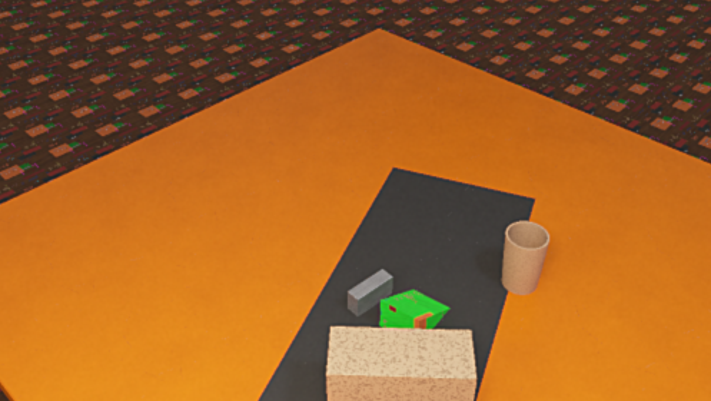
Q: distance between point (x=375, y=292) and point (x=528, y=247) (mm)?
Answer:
211 millimetres.
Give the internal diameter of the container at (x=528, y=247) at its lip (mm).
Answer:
49 millimetres.
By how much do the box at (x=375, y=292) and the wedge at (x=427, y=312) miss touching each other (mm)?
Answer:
18 millimetres.
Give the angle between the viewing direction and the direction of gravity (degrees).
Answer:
51°.
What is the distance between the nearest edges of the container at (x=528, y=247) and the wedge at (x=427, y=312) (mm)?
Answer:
83 millimetres.
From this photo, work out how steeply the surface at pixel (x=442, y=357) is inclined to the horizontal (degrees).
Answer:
0°.
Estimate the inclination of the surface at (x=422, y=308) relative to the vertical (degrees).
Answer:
59°.
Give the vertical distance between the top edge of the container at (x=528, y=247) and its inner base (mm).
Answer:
79 millimetres.
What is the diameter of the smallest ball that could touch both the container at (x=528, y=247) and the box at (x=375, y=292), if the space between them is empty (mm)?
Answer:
144 millimetres.
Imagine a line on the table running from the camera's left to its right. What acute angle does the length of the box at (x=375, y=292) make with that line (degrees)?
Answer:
42°.
